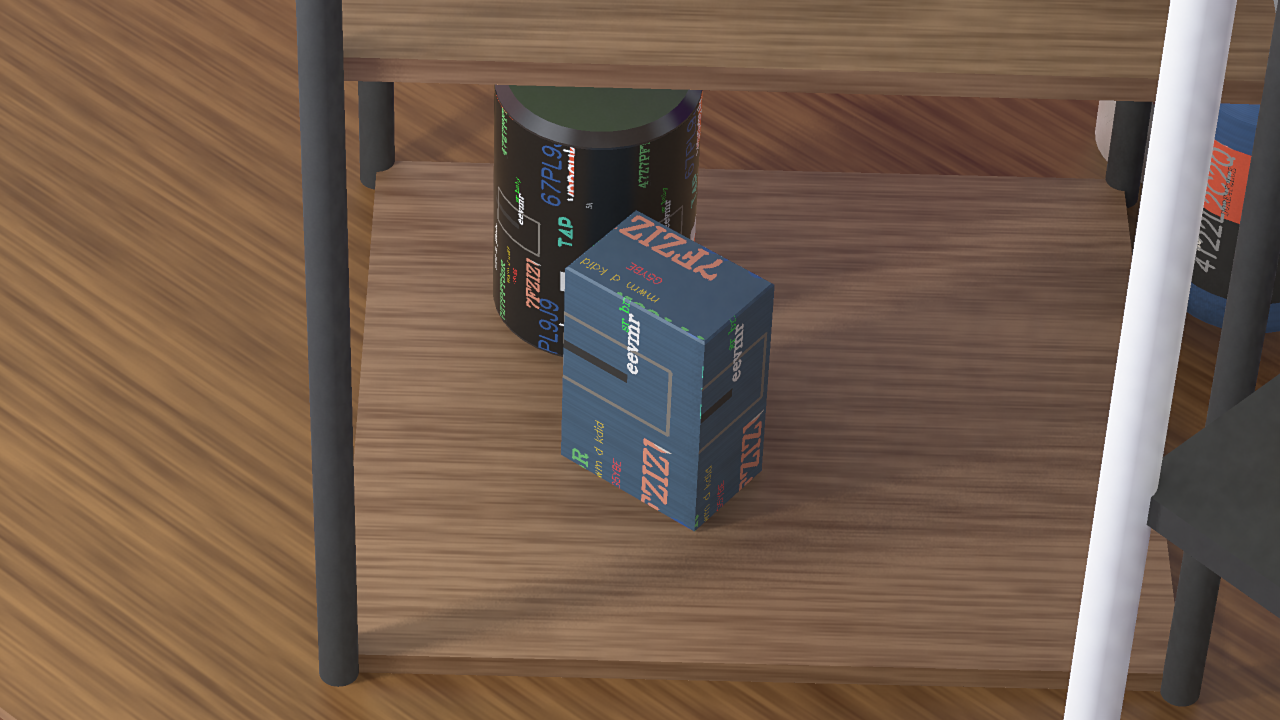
**Question:** Compute the depth of the spot at (958, 443) in camera coordinates.
**Answer:** The distance between the camera and the spot at (958, 443) comes out to 1.50 m.

**Question:** The spot at (989, 105) is further than the spot at (585, 619) by how much?
**Answer:** The depth of the spot at (989, 105) minus the depth of the spot at (585, 619) comes out to 0.22 m.

**Question:** Is the spot at (1166, 629) more in the foreground than the spot at (860, 78)? True or false?
**Answer:** false

**Question:** From the box at pixel (665, 369), how far is the spot at (1020, 614)?
**Answer:** As the crow flies, the box at pixel (665, 369) to the spot at (1020, 614) is 0.15 m.

